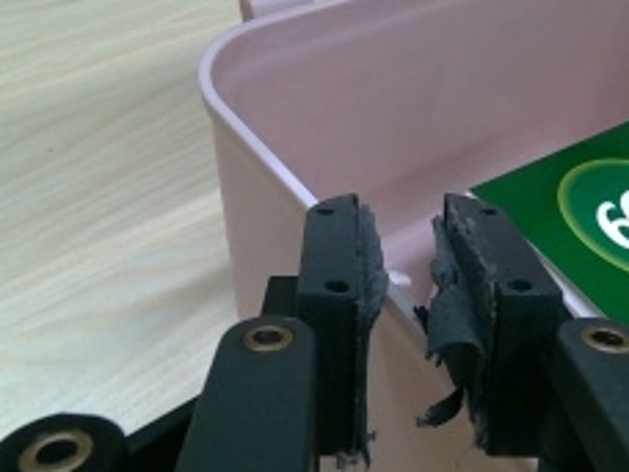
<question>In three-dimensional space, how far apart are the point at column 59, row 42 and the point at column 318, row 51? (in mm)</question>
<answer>251</answer>
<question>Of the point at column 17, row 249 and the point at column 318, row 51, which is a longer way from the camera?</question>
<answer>point at column 17, row 249</answer>
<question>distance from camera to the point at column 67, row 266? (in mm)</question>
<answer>258</answer>
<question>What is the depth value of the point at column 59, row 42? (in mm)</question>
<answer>360</answer>
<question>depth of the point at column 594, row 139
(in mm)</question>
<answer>206</answer>
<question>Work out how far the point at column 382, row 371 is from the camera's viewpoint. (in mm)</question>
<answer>109</answer>
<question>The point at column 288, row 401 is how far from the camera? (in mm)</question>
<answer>61</answer>
